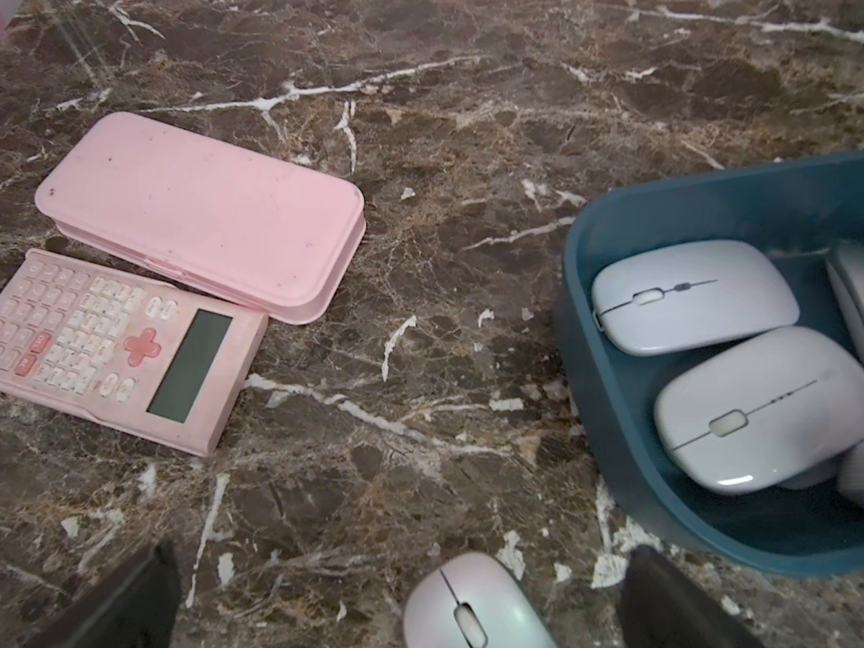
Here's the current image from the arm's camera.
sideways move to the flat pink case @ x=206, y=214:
left by 11.4 centimetres
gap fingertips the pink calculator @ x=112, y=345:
22.7 centimetres
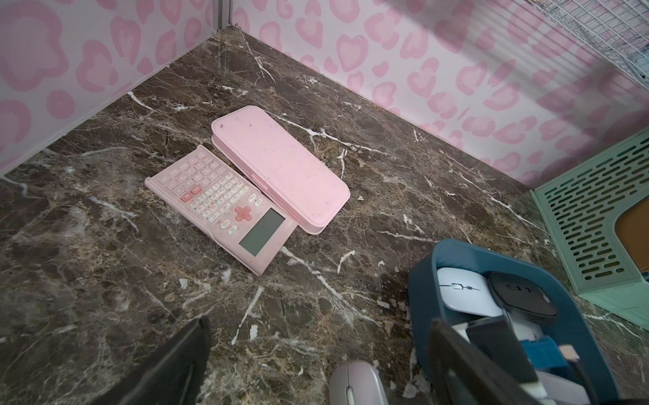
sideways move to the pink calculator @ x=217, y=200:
left by 11.6 centimetres
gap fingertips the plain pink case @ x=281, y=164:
23.7 centimetres
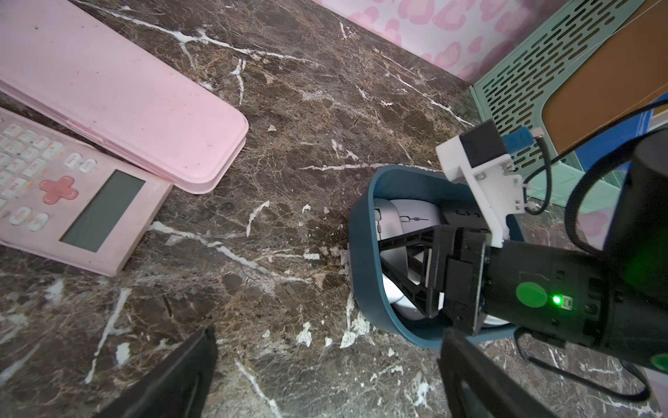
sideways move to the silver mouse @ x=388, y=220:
right by 7.1 centimetres
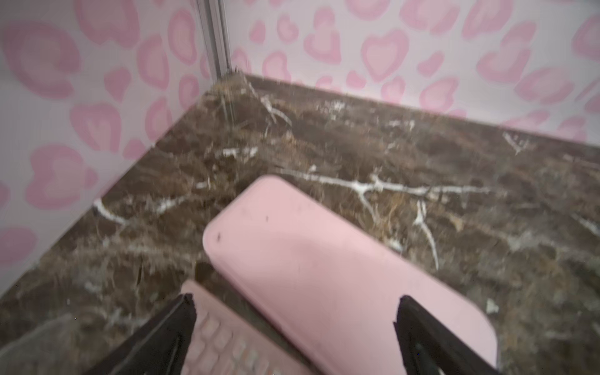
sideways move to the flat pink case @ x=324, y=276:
right by 2.2 centimetres
